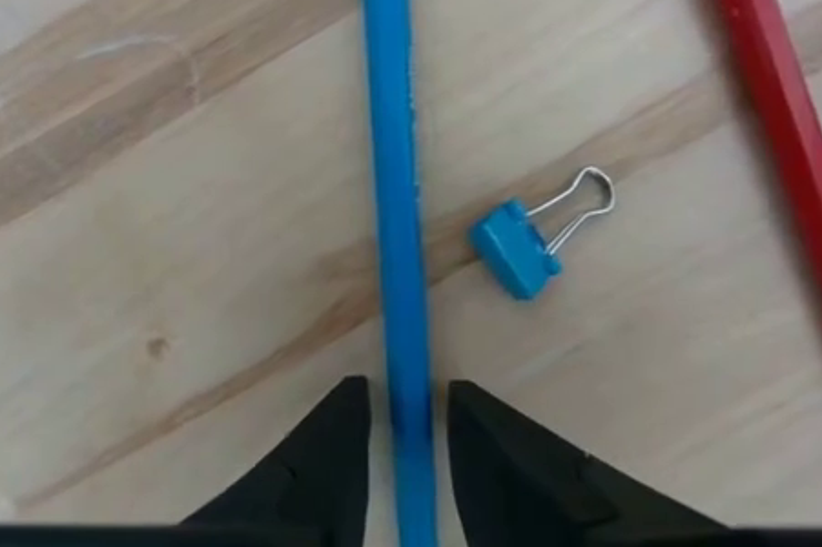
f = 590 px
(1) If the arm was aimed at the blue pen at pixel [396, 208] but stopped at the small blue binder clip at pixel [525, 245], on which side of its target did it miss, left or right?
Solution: right
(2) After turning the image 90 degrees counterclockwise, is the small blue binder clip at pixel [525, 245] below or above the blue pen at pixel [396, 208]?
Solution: above
